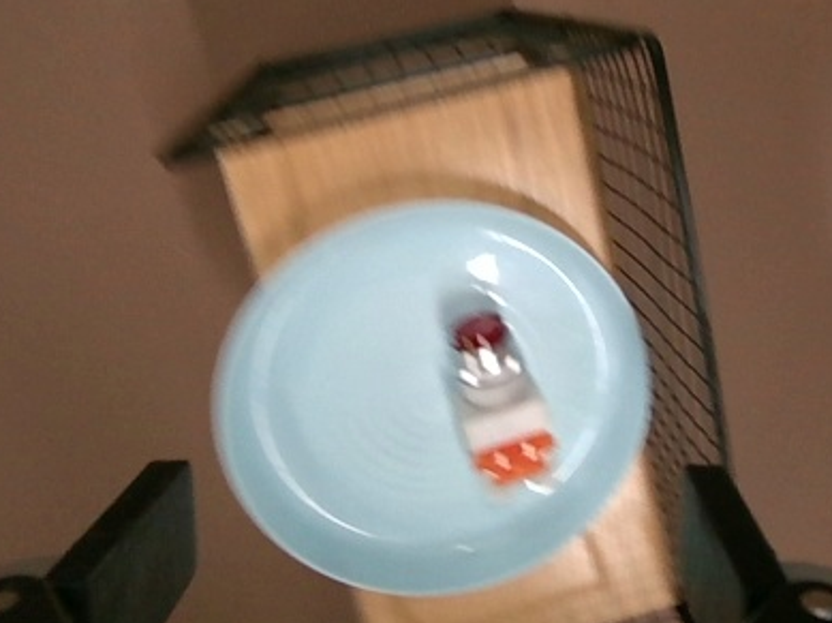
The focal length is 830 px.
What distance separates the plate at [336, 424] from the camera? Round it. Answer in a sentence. In this image, the depth of the plate at [336, 424] is roughly 37 centimetres.
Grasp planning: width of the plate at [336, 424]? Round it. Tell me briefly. The width of the plate at [336, 424] is 19 centimetres.
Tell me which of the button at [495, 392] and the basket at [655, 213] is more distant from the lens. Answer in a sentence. Checking the button at [495, 392] against the basket at [655, 213], the farther from the camera turns out to be the button.
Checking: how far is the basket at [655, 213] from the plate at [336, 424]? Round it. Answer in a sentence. The direct distance between the basket at [655, 213] and the plate at [336, 424] works out to 17 centimetres.
